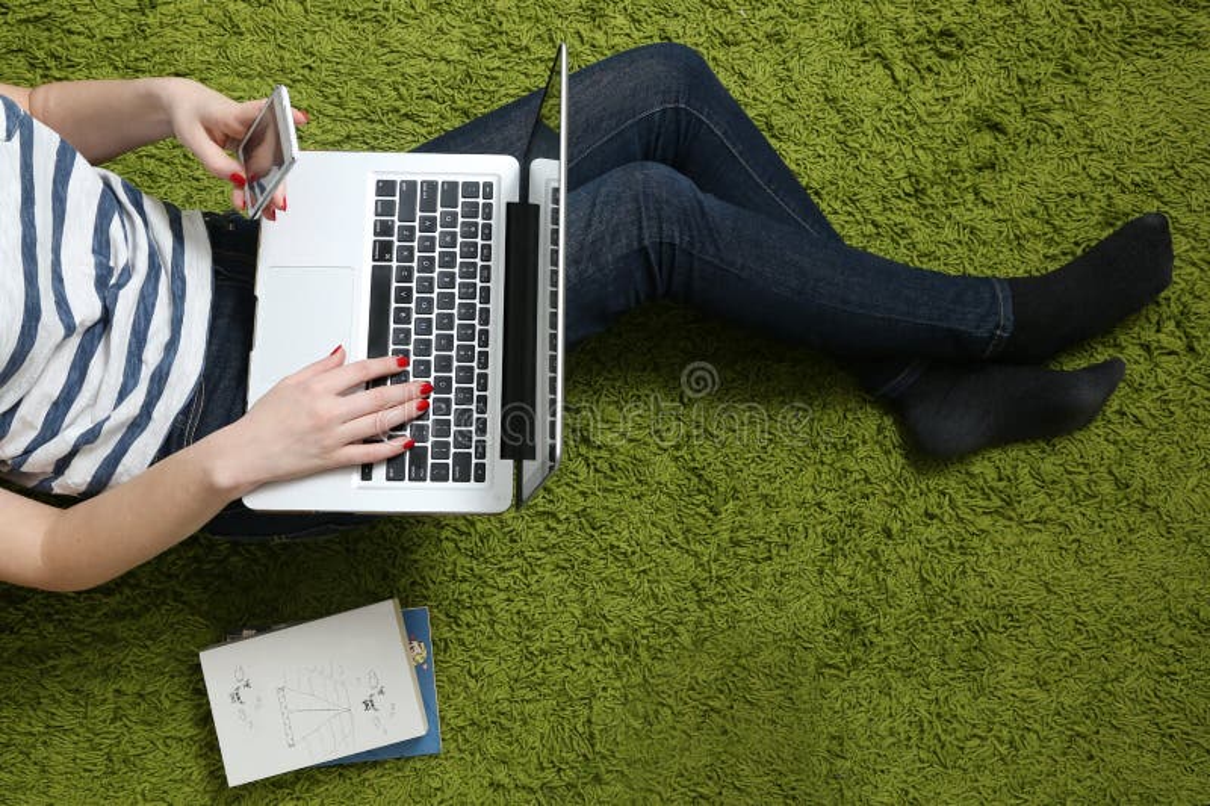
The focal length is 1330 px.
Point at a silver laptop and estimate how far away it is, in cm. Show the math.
Position in the image: (430, 309)
Edge pixels: (412, 508), (561, 46)
Apparent size = sqrt((561 - 412)^2 + (508 - 46)^2) = 485 px
True size: about 42.9 cm
Depth = focal length * true size / apparent size = 1330 * 42.9 / 485 = 117.6 cm
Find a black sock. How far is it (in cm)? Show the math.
Position in the image: (1000, 404)
Edge pixels: (903, 416), (1115, 386)
Apparent size = sqrt((1115 - 903)^2 + (416 - 386)^2) = 214 px
True size: about 22.5 cm
Depth = focal length * true size / apparent size = 1330 * 22.5 / 214 = 139.8 cm
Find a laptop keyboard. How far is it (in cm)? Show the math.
Position in the image: (434, 318)
Edge pixels: (428, 179), (443, 481)
Apparent size = sqrt((443 - 428)^2 + (481 - 179)^2) = 302 px
True size: about 26.9 cm
Depth = focal length * true size / apparent size = 1330 * 26.9 / 302 = 118.5 cm
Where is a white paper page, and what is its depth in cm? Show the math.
Position in the image: (312, 693)
Edge pixels: (215, 723), (412, 666)
Apparent size = sqrt((412 - 215)^2 + (723 - 666)^2) = 205 px
True size: about 21.0 cm
Depth = focal length * true size / apparent size = 1330 * 21.0 / 205 = 136.2 cm
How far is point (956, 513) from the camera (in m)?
1.444
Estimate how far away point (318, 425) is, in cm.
110.1
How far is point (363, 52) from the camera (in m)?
1.478
